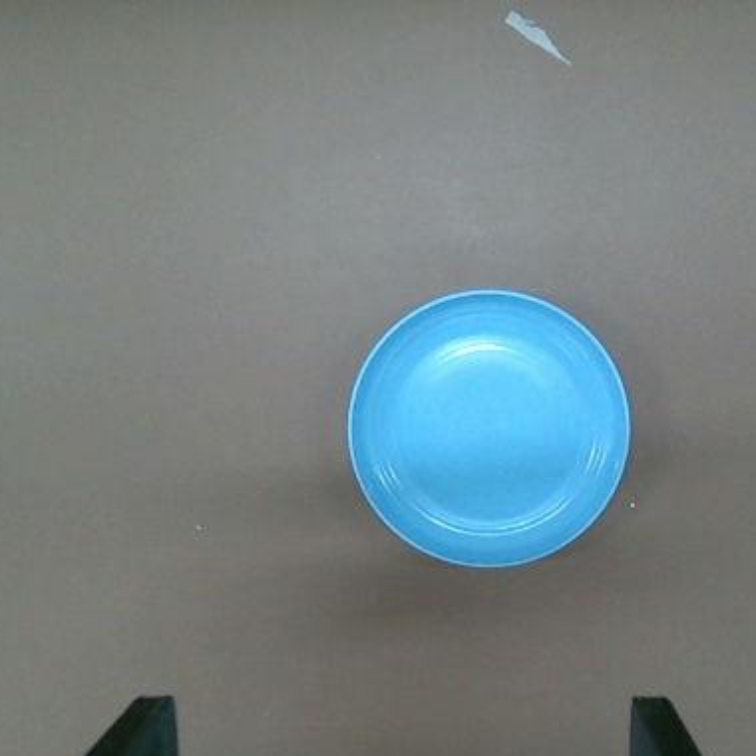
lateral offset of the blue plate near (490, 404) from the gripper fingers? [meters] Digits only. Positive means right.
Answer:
+0.036
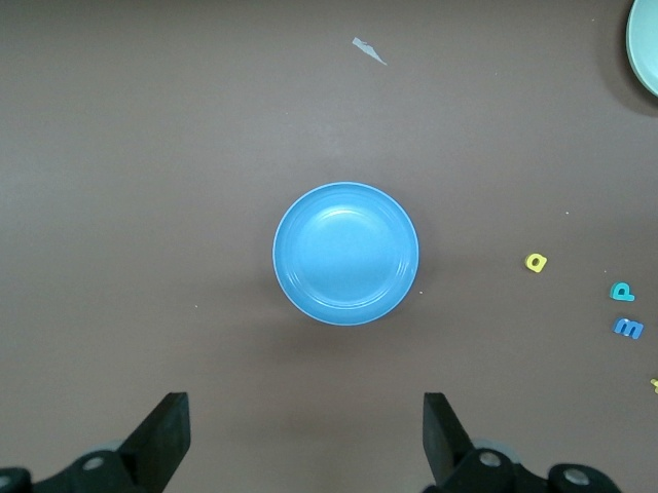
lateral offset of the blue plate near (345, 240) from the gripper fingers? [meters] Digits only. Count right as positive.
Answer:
+0.029
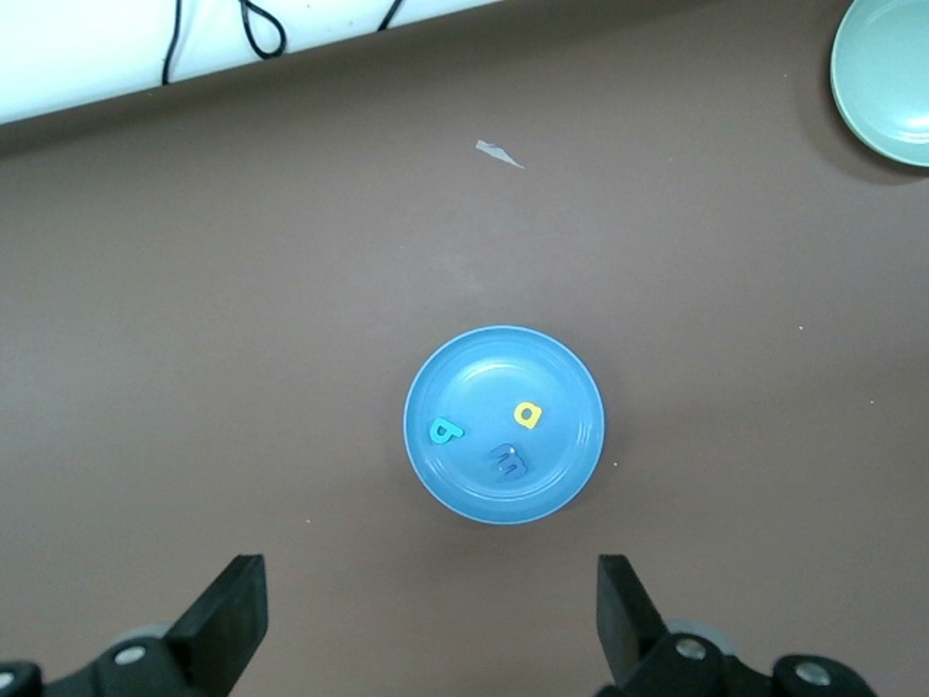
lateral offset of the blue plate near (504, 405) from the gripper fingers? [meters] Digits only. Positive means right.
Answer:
+0.046
